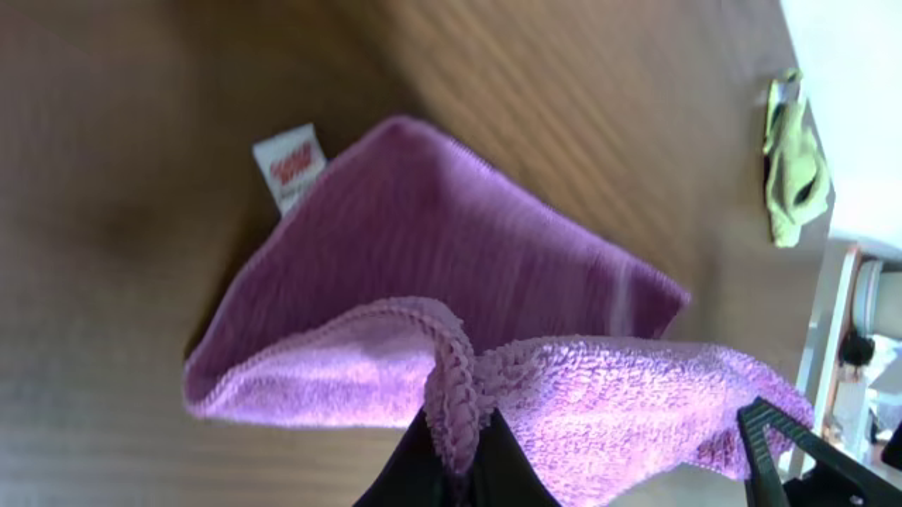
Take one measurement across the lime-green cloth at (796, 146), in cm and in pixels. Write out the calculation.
Real size ≈ 19.6 cm
Opposite edges: (794, 70), (799, 235)
Size in the image = √((799 - 794)² + (235 - 70)²) = 165 px
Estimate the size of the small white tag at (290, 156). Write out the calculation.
Real size ≈ 2.0 cm
Opposite edges: (280, 134), (306, 190)
Size in the image = √((306 - 280)² + (190 - 134)²) = 62 px
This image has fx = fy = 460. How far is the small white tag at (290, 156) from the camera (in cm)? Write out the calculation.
Depth = focal length × real size / size in the image = 460 × 2.0 / 62 = 14.8 cm
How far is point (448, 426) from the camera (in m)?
0.071
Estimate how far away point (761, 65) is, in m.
0.463
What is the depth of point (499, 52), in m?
0.213
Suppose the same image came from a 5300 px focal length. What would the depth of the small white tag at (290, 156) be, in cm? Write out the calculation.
Depth = focal length × real size / size in the image = 5300 × 2.0 / 62 = 171.0 cm
